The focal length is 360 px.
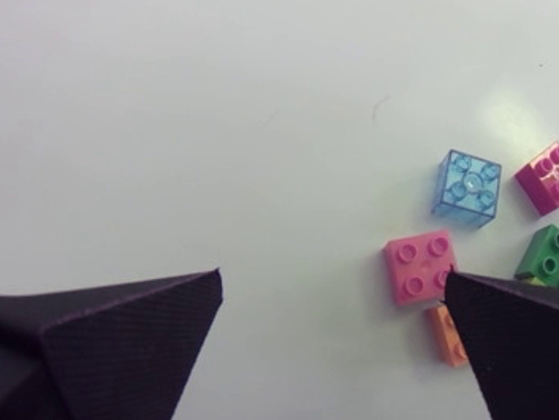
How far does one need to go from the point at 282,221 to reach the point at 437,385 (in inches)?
4.77

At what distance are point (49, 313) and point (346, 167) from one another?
168 mm

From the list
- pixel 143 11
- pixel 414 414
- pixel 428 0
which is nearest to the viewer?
pixel 414 414

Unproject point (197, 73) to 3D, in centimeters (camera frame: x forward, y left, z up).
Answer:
(23.1, 5.9, 9.2)

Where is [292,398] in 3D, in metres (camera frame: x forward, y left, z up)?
(0.167, -0.004, -0.097)

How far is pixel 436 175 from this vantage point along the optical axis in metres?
0.187

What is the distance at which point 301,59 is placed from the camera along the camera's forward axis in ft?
0.725

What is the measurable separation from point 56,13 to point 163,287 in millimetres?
378

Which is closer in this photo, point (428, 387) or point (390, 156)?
point (428, 387)

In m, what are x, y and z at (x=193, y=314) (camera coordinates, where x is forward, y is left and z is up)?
(0.101, 0.026, -0.030)

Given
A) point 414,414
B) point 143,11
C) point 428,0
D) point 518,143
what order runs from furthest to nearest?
point 143,11
point 428,0
point 518,143
point 414,414

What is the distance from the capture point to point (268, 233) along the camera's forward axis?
19.3cm

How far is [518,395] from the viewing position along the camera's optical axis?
0.064 metres

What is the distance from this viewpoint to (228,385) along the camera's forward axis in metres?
0.174

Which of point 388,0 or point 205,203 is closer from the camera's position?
point 205,203

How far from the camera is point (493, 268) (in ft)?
0.551

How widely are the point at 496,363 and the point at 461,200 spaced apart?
104mm

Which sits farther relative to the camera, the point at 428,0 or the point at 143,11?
the point at 143,11

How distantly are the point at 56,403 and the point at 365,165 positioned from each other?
0.181 m

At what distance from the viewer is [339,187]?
19.4 centimetres

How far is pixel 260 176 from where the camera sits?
0.664 feet

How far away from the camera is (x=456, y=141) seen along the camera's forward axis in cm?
19.0

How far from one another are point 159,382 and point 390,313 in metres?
0.126
